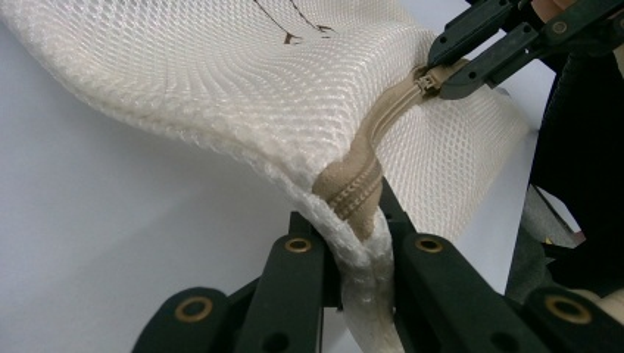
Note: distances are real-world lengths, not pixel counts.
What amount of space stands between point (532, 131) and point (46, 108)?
12.71 inches

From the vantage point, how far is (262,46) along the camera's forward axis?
0.17 meters

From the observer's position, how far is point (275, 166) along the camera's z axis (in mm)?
75

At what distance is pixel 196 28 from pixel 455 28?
12.2cm

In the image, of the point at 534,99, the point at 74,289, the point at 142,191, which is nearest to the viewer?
the point at 74,289

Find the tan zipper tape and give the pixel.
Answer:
(361, 183)

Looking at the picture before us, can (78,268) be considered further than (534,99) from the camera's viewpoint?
No

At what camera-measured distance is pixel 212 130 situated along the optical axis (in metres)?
0.08

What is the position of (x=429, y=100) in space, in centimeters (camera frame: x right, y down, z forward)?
(6.2, -4.1, 17.0)

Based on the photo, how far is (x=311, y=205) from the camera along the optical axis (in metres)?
0.07

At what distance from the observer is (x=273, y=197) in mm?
125

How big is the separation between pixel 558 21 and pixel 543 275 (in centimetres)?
25.4

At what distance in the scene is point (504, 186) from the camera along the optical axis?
0.20m

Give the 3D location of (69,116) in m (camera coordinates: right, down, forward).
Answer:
(-0.089, -0.022, 0.116)

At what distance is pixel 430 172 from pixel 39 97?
16.9 cm

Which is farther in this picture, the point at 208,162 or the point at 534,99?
the point at 534,99

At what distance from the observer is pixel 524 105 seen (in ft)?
0.97

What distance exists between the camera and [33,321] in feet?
0.27
